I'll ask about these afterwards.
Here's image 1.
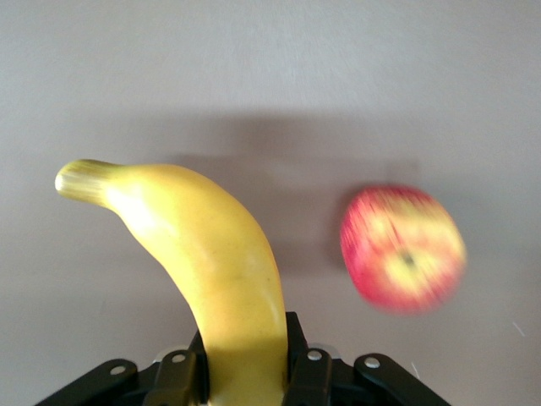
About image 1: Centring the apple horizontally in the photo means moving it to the left.
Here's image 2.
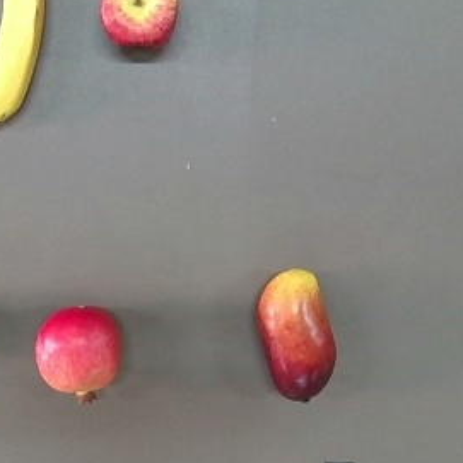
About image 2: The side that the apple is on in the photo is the left.
